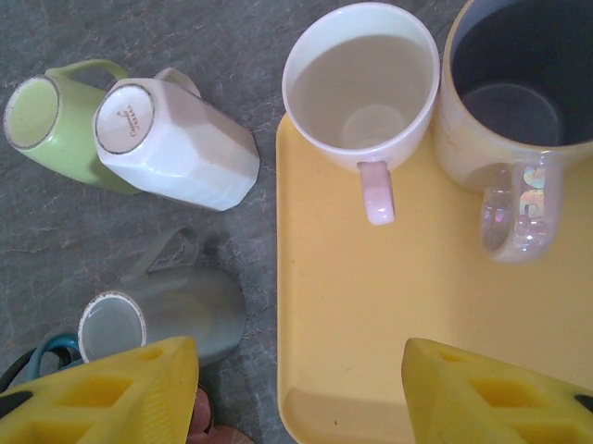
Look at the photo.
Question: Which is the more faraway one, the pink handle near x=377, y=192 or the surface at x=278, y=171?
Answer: surface at x=278, y=171

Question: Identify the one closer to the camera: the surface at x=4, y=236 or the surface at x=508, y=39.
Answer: surface at x=508, y=39

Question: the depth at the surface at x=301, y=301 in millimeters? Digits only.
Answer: 284

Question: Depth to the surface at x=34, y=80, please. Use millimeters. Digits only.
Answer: 263

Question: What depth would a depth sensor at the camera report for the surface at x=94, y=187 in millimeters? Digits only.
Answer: 369

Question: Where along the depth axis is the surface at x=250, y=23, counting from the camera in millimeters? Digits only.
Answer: 335

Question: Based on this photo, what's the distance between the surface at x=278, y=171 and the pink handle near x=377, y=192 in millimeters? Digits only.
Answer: 122

